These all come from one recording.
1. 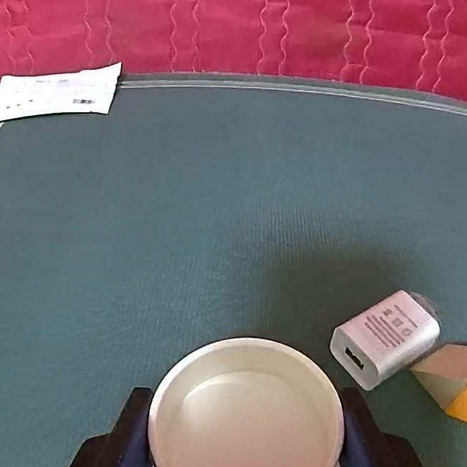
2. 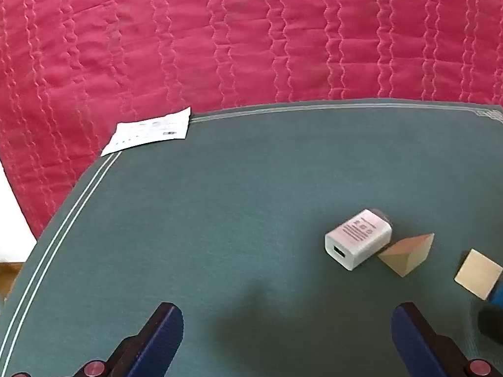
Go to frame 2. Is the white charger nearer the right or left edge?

Right.

